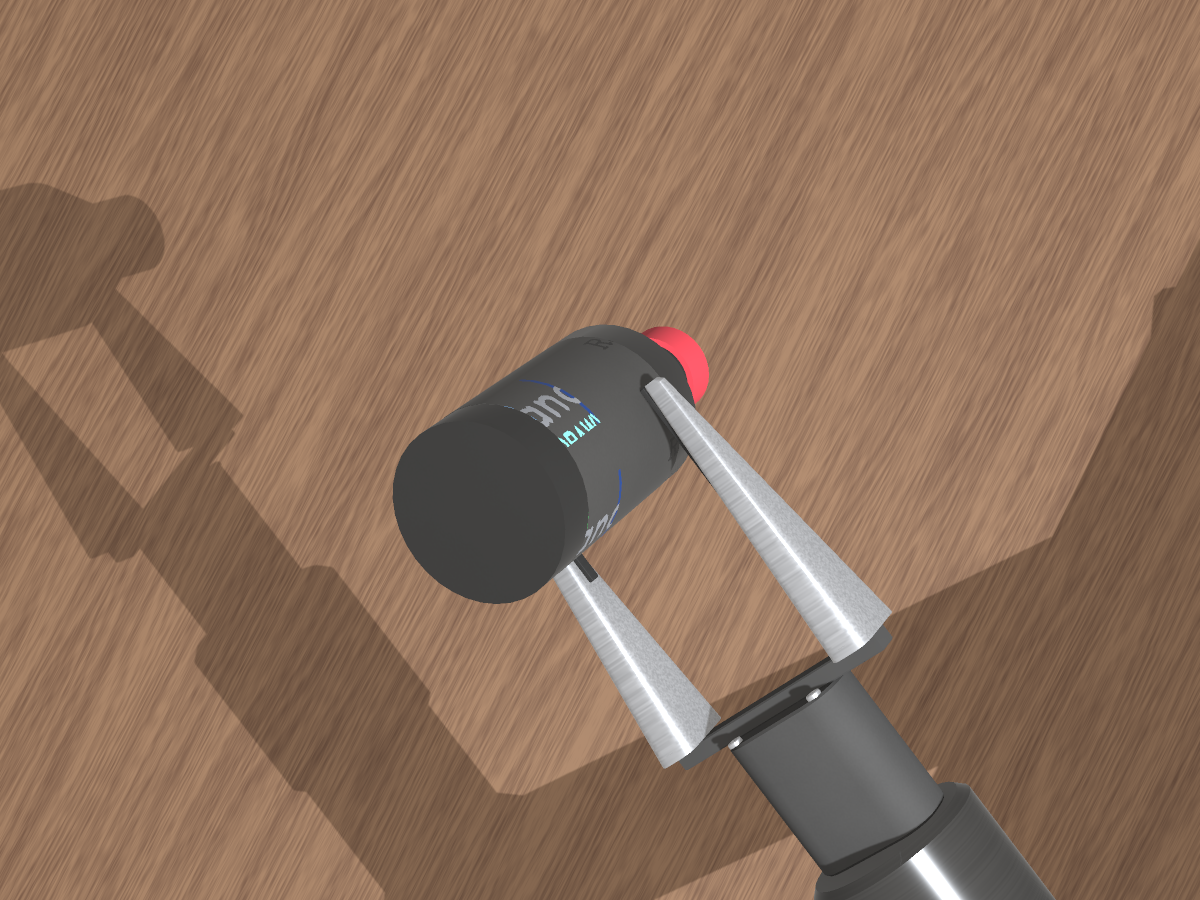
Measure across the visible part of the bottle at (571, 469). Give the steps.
Actual span ≈ 5.5 cm
Edge pixels: (498, 381), (616, 523)
Apparent span = √((616 − 498)² + (523 − 381)²) = 185 px
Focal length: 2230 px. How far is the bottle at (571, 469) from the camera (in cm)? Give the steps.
Depth = focal length × actual span ÷ apparent span = 2230 × 5.5 ÷ 185 = 66.3 cm
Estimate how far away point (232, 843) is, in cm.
160.8
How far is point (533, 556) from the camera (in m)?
0.637
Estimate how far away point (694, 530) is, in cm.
162.7
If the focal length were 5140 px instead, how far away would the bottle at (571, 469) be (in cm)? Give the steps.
Depth = focal length × actual span ÷ apparent span = 5140 × 5.5 ÷ 185 = 152.8 cm
